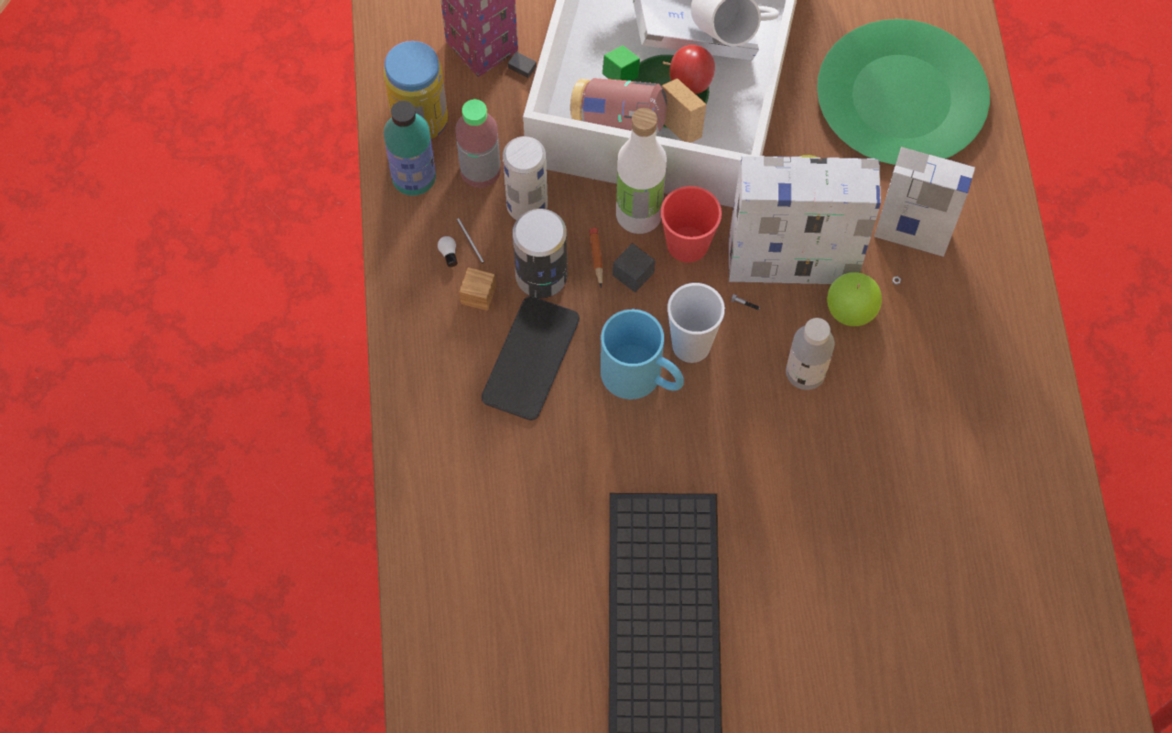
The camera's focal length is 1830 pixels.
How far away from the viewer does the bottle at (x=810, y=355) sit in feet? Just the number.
7.2

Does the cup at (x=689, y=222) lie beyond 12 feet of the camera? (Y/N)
N.

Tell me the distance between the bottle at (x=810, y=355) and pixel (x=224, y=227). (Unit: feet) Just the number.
5.1

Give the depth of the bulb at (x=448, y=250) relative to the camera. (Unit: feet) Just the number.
7.7

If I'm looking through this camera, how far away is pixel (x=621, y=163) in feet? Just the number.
7.4

